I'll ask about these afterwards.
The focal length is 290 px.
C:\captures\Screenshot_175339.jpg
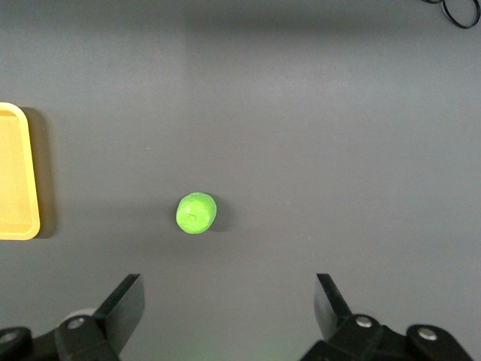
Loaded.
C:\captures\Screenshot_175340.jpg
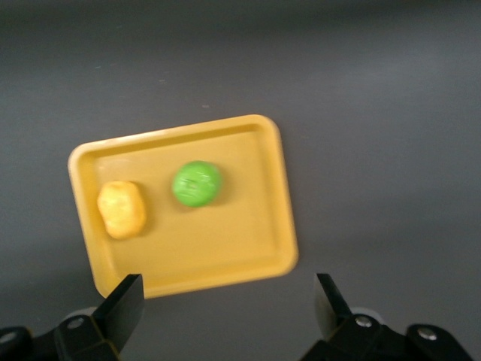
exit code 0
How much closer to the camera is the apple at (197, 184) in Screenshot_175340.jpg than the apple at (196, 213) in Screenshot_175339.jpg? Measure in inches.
3.9 in
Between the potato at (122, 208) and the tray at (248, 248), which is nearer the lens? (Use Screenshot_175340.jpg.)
the potato
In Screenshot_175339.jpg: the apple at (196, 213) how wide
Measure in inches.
~2.9 in
